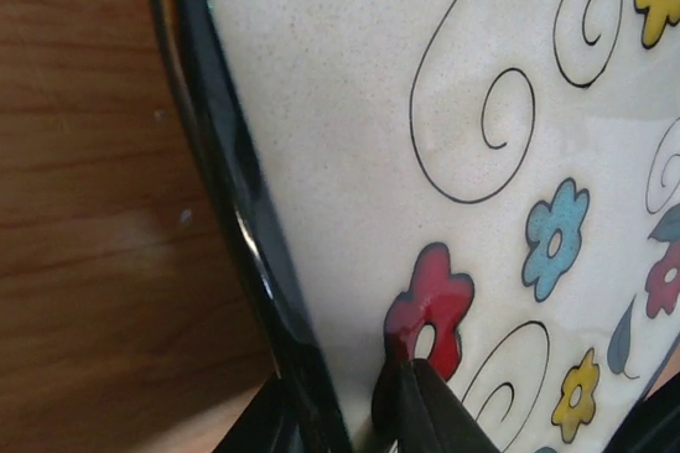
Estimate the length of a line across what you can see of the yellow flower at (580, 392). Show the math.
Real span ≈ 3.6 cm
Opposite edges: (565, 441), (594, 352)
Apparent span = √((594 − 565)² + (441 − 352)²) = 94 px
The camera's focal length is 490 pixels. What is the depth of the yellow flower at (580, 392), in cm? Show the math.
Distance = focal length × real span ÷ apparent span = 490 × 3.6 ÷ 94 = 18.8 cm
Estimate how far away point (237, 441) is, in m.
0.06
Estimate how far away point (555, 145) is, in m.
0.12
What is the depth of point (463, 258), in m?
0.11
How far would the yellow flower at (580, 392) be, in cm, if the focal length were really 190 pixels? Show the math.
Distance = focal length × real span ÷ apparent span = 190 × 3.6 ÷ 94 = 7.3 cm
